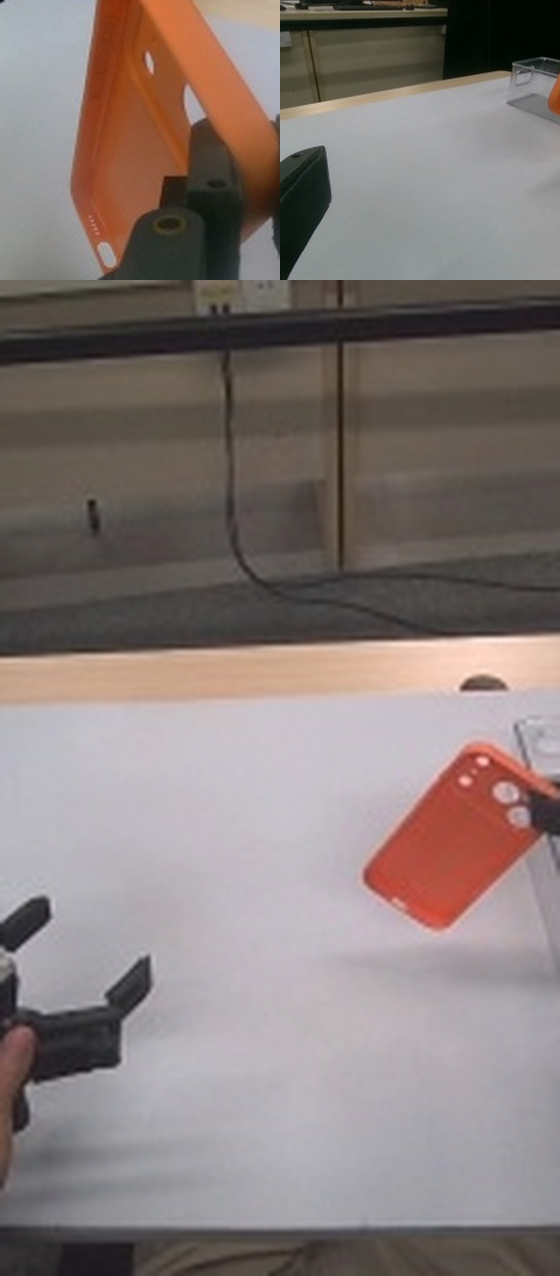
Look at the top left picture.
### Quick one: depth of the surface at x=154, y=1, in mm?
Roughly 111 mm from the viewpoint.

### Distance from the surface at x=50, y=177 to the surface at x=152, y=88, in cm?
Best guess: 23.6 cm.

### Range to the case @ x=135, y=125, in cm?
It's 16.5 cm away.

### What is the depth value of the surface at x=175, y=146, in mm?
The camera is 135 mm from the surface at x=175, y=146.

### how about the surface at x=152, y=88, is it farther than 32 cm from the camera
Nope.

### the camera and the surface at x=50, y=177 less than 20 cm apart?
Nope.

